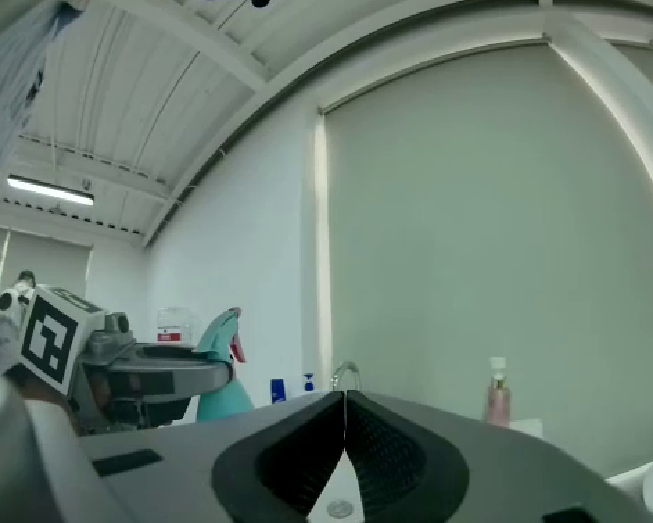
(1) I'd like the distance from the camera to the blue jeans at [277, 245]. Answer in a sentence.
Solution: I can't spot any blue jeans.
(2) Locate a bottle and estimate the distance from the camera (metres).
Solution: [225, 403], 0.170 meters
